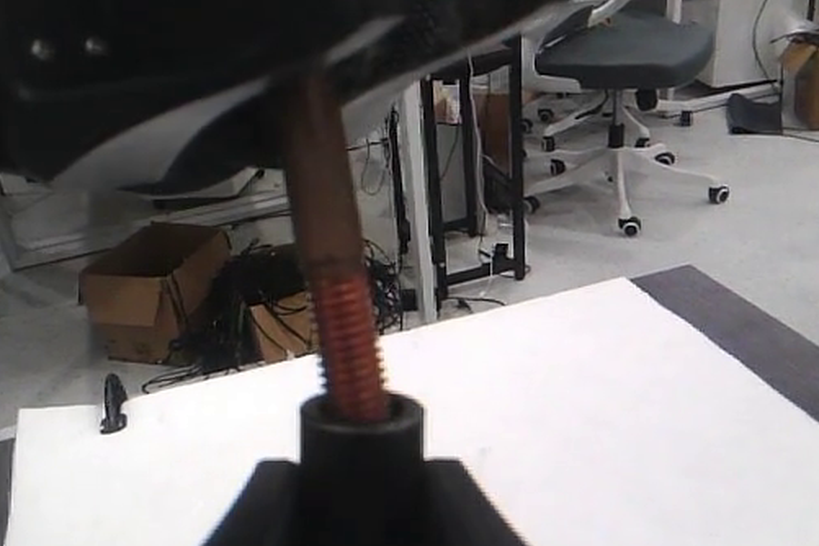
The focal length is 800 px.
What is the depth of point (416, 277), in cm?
209.9
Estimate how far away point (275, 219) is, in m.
2.926
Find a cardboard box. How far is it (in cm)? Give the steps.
Pixel: (146, 290)
Edge pixels: (98, 331), (228, 243)
Apparent span = √((228 - 98)² + (331 - 243)²) = 157 px
Actual span ≈ 42.3 cm
Depth = focal length × actual span / apparent span = 800 × 42.3 / 157 = 215.5 cm
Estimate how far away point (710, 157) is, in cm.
287.0
